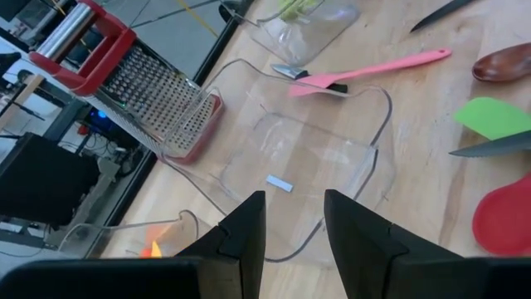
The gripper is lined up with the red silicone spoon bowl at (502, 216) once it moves 17 cm to the right and 6 cm down.
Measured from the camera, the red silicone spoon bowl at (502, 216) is 21 cm away.
